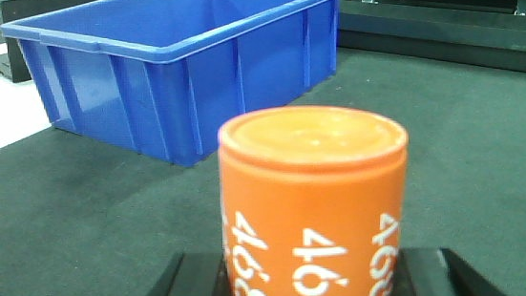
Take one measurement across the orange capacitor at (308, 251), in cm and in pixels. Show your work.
Real size ~ 3.8 cm
Opposite edges: (224, 251), (397, 251)
Size in the image = 397 - 224 = 173 px
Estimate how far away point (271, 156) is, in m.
0.09
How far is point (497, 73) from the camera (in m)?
0.90
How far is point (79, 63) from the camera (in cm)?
64.8
